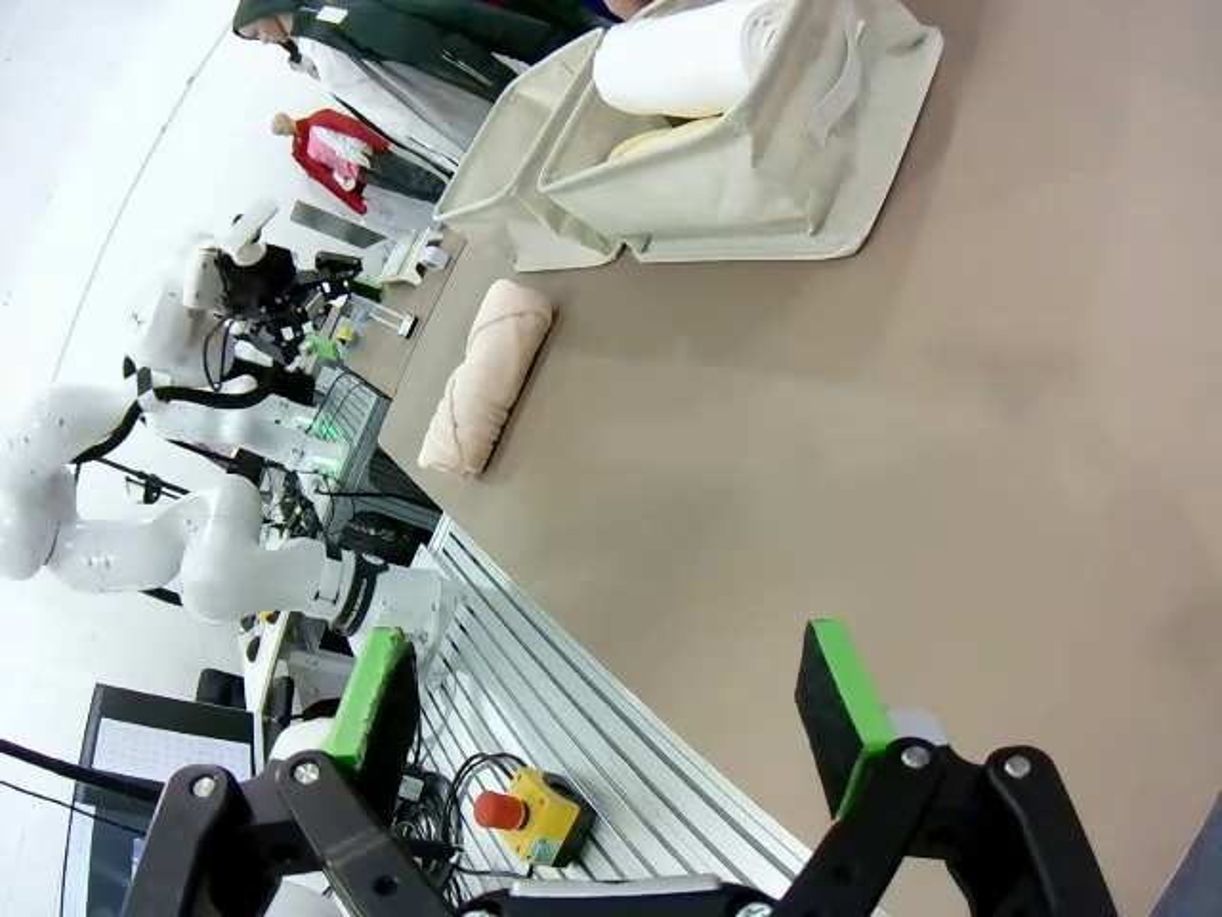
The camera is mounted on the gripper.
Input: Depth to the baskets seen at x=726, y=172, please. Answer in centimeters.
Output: 37.4 cm
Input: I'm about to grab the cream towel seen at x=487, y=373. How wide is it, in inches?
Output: 2.9 in
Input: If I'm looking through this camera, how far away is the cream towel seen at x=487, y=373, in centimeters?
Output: 69.4 cm
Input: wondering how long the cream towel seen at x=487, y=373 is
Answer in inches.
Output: 8.4 in
